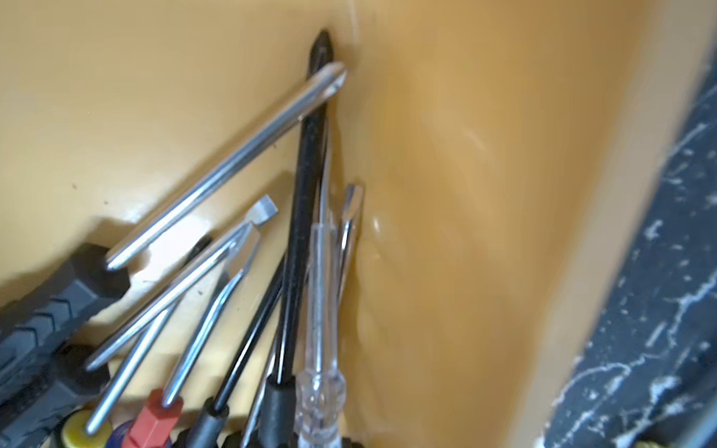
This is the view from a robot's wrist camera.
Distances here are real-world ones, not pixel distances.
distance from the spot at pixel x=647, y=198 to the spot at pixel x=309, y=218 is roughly 0.099 meters
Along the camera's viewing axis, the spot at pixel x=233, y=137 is 0.094 meters out.
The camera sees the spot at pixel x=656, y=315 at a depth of 0.119 meters.
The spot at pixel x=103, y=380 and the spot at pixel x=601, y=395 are 0.165 meters apart.
